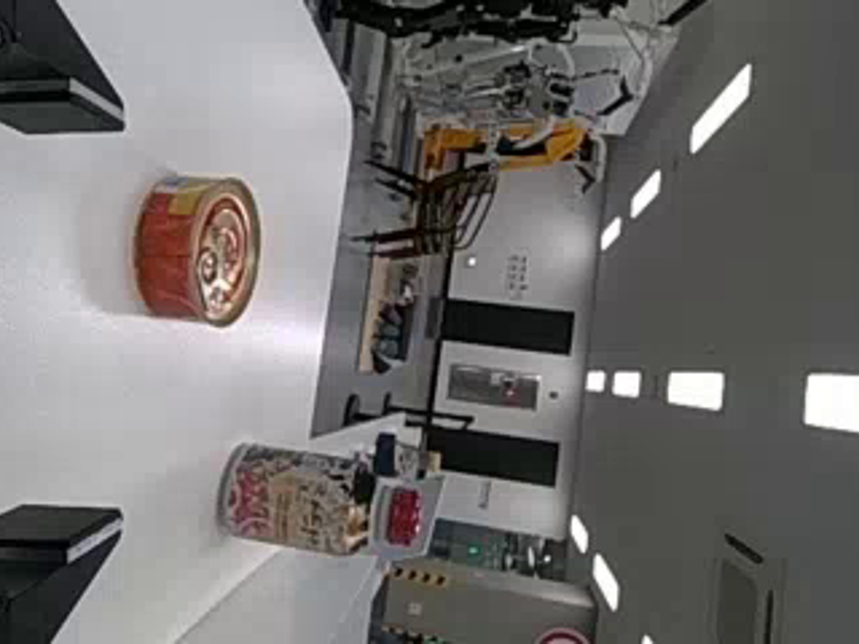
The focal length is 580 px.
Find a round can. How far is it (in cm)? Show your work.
Position in the image: (199, 226)
Endpoints: (192, 318), (203, 179)
Size in pixels = √((203 − 192)² + (318 − 179)²) = 139 px
Real size ≈ 6.7 cm
Distance = focal length × real size / size in pixels = 580 × 6.7 / 139 = 28.0 cm
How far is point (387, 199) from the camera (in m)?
4.85
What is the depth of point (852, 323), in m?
2.91
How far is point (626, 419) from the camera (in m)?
7.28
